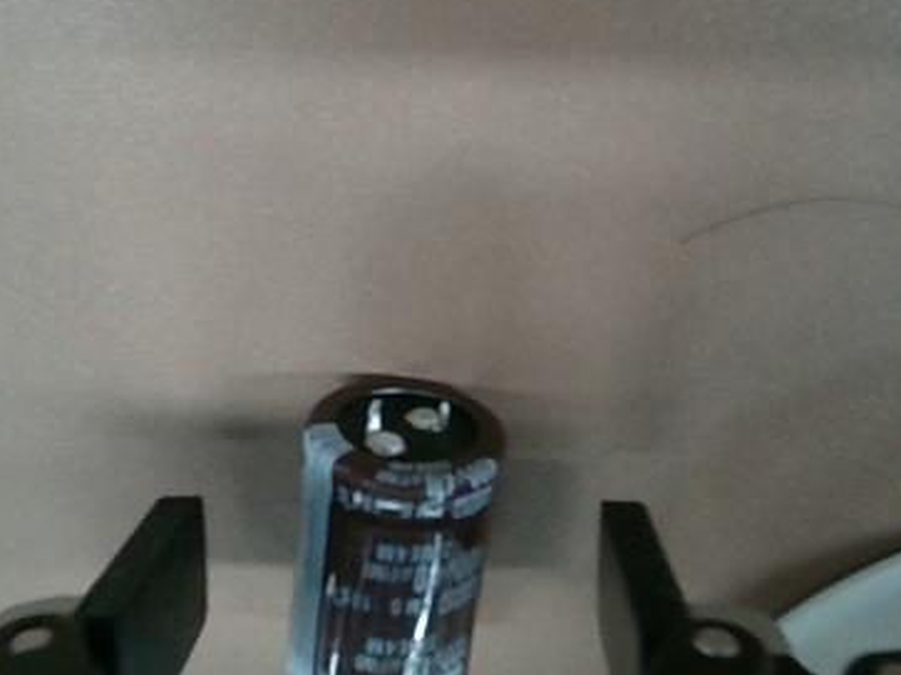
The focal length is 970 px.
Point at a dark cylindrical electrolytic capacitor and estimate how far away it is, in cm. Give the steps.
Pixel: (398, 450)
Opposite edges: (303, 543), (479, 573)
Size in pixels = √((479 − 303)² + (573 − 543)²) = 179 px
Physical size ≈ 2.6 cm
Distance = focal length × physical size ÷ size in pixels = 970 × 2.6 ÷ 179 = 14.1 cm
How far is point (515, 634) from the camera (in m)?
0.173
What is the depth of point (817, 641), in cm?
16.0
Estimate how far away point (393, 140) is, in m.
0.147
